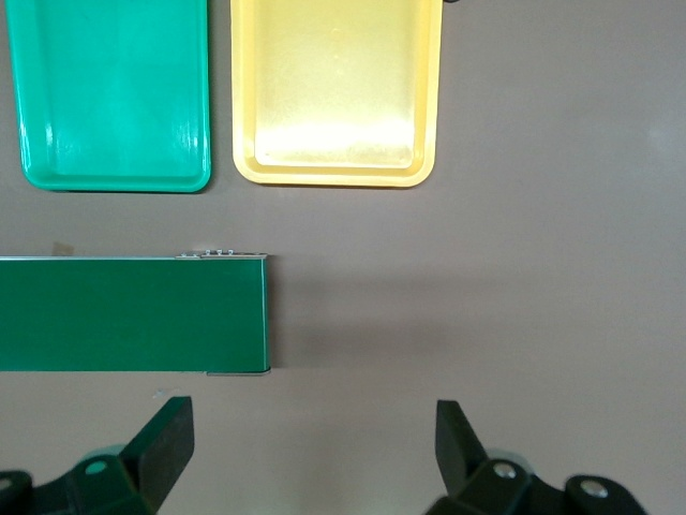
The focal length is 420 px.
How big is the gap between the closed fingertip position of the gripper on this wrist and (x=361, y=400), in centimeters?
48.2

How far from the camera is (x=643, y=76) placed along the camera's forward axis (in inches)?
21.74

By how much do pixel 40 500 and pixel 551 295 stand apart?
2.033 ft

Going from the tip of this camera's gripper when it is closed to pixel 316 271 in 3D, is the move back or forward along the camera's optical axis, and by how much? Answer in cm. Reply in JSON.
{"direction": "forward", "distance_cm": 42.9}

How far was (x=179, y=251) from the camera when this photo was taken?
0.589 metres

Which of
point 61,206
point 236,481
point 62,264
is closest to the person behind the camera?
point 62,264

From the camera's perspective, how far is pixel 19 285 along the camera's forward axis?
525 millimetres

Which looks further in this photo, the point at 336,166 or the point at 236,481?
the point at 236,481

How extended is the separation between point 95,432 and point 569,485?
0.720 m

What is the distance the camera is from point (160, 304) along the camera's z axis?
0.530m

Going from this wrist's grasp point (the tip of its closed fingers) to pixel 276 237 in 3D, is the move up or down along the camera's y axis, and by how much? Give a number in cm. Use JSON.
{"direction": "up", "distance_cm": 9.0}

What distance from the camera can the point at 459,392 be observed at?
618mm

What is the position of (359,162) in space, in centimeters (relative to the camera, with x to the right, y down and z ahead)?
(1.9, -13.3, 57.1)

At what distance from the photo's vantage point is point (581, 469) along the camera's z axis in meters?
0.635

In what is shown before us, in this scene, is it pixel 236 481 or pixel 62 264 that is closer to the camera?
pixel 62 264

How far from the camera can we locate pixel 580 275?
1.941 ft

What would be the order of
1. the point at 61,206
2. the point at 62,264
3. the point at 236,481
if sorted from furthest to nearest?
the point at 236,481 → the point at 61,206 → the point at 62,264

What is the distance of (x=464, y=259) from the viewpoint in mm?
589

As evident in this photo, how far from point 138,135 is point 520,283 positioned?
1.881ft

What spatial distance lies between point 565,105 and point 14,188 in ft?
2.529

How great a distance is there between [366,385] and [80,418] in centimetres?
43.8

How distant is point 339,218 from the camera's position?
0.581 meters

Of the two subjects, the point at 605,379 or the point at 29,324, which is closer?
the point at 29,324

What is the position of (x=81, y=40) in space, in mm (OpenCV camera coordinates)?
(-352, -292, 548)

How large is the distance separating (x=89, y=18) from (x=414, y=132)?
1.498 feet

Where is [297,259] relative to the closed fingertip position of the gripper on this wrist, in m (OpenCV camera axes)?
(-0.058, -0.060, 0.426)

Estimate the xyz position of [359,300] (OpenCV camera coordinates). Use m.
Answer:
(0.020, 0.060, 0.598)
